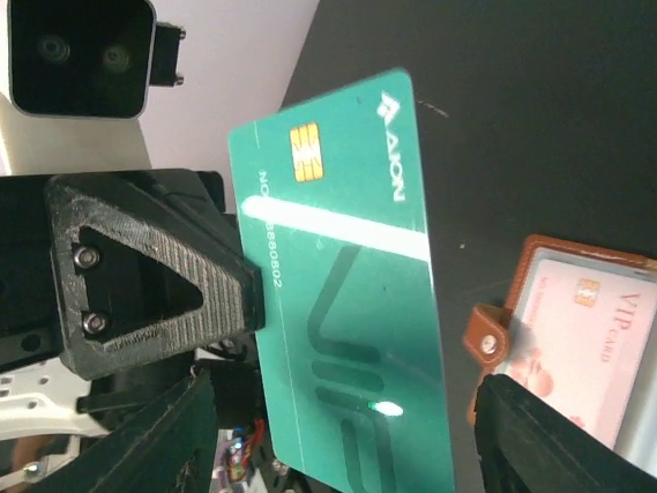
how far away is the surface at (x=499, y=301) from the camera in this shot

about 0.244 meters

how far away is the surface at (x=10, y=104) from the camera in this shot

about 0.149 meters

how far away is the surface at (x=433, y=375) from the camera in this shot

about 0.081 meters

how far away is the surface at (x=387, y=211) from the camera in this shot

about 0.081 meters

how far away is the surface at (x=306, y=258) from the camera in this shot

about 0.097 meters

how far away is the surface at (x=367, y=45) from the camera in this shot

about 0.438 meters

